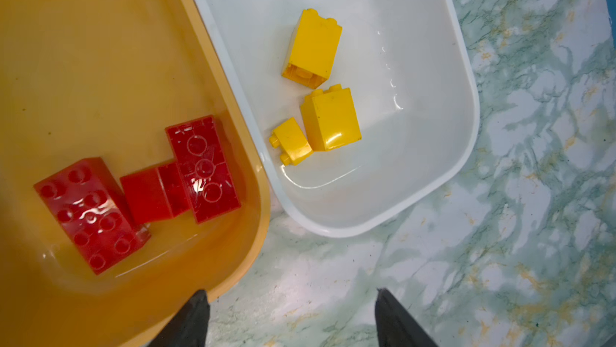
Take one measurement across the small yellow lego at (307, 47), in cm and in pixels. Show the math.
Physical size ≈ 3.4 cm
Endpoints: (290, 43), (335, 55)
Apparent size = √((335 − 290)² + (55 − 43)²) = 47 px
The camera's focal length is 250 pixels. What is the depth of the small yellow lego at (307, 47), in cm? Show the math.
Distance = focal length × physical size / apparent size = 250 × 3.4 / 47 = 18.1 cm
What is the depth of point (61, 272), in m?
0.166
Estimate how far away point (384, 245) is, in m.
0.235
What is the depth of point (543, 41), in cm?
28.9
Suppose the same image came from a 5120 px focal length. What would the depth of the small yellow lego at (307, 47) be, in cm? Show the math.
Distance = focal length × physical size / apparent size = 5120 × 3.4 / 47 = 370.4 cm
